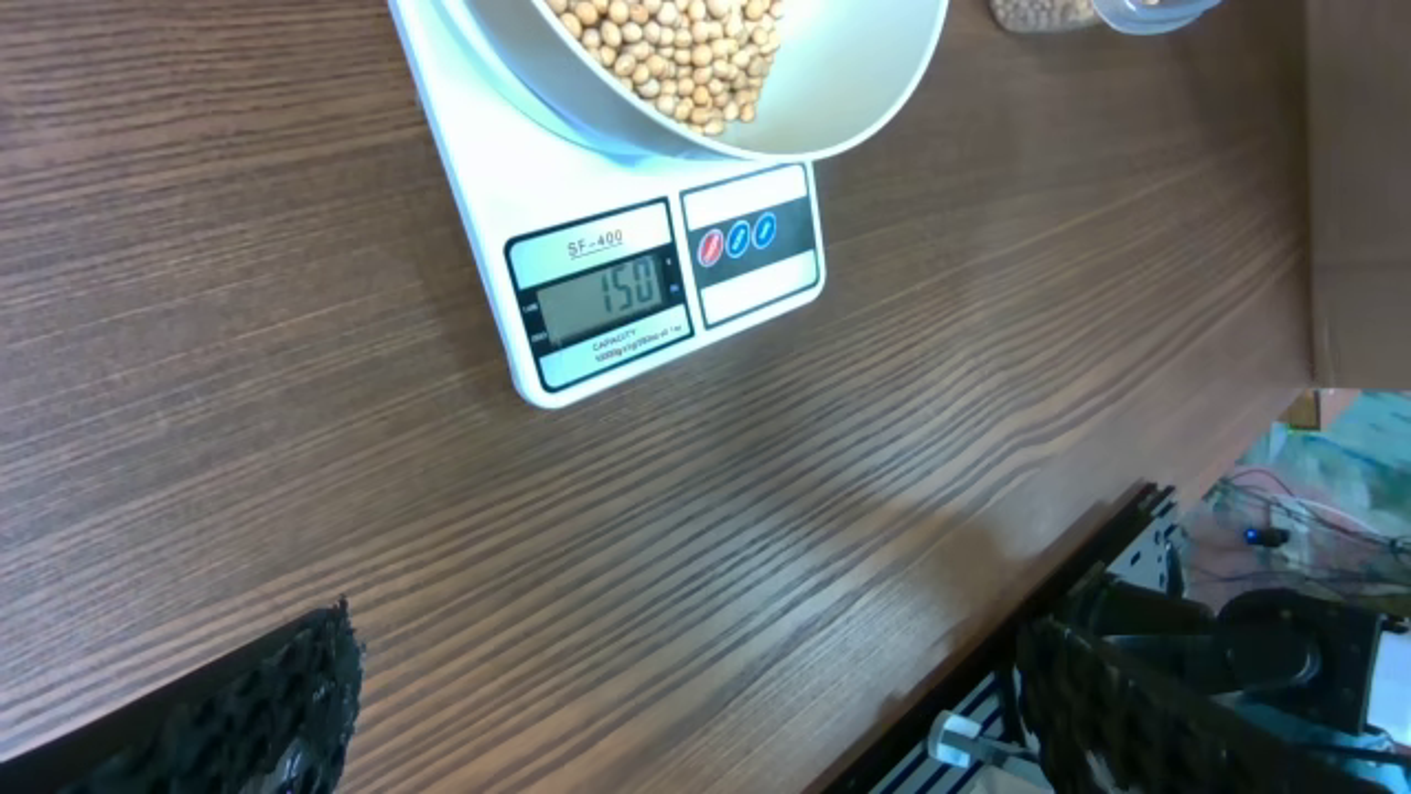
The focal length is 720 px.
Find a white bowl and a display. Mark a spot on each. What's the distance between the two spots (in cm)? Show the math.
White bowl: pixel (860, 43), depth ≈ 24.2 cm
Display: pixel (605, 296), depth ≈ 25.9 cm
Difference in the image plane ≈ 12.3 cm
Depth difference = 25.9 - 24.2 = 1.7 cm
Straight-line distance = √(difference in the image plane² + depth difference²) = √(12.3² + 1.7²) = 12.4 cm
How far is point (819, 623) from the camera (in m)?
0.363
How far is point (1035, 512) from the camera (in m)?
0.474
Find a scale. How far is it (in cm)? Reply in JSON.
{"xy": [649, 252], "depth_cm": 26.7}
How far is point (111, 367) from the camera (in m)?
0.194
